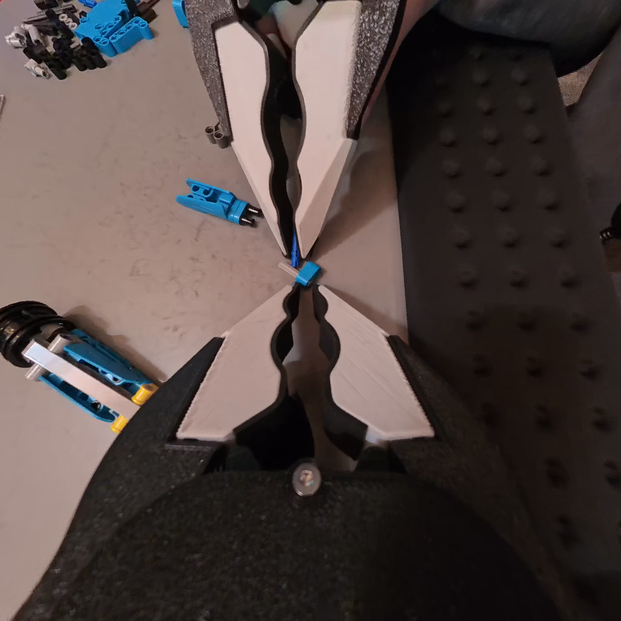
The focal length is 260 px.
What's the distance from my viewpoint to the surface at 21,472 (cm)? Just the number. 14.1
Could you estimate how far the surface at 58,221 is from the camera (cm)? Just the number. 17.8
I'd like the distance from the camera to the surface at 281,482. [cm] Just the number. 5.1
